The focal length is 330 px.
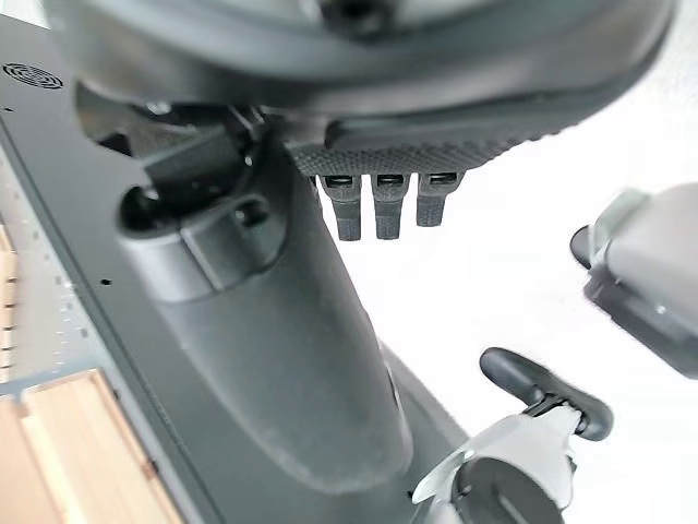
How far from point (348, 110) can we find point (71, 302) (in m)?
0.505

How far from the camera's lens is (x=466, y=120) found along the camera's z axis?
0.170ft

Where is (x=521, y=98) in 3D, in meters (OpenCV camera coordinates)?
(0.026, -0.025, 0.048)

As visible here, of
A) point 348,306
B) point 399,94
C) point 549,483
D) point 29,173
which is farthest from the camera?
point 29,173

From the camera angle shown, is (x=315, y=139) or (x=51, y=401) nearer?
(x=315, y=139)

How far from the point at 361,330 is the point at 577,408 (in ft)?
1.890

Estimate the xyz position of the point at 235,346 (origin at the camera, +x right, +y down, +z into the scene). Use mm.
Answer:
(-20, 13, 58)

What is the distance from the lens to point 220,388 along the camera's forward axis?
6.1 cm

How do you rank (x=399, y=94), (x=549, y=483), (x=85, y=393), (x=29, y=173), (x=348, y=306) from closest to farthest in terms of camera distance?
(x=399, y=94) < (x=348, y=306) < (x=549, y=483) < (x=85, y=393) < (x=29, y=173)

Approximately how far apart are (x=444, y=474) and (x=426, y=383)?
33.9 centimetres

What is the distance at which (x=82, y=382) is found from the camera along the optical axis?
368 millimetres

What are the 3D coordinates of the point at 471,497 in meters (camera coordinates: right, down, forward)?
(0.095, 0.171, 0.247)

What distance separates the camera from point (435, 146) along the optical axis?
65 mm

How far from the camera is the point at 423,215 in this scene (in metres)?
0.155

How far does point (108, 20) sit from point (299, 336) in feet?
0.170

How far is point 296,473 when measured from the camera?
0.239 ft

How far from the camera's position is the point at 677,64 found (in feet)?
1.248

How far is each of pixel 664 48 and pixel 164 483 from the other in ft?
2.494

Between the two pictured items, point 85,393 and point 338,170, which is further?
point 85,393

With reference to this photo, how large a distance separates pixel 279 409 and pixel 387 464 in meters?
0.036

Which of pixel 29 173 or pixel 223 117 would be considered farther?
pixel 29 173

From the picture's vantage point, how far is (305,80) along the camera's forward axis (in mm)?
45

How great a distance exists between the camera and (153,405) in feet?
1.207
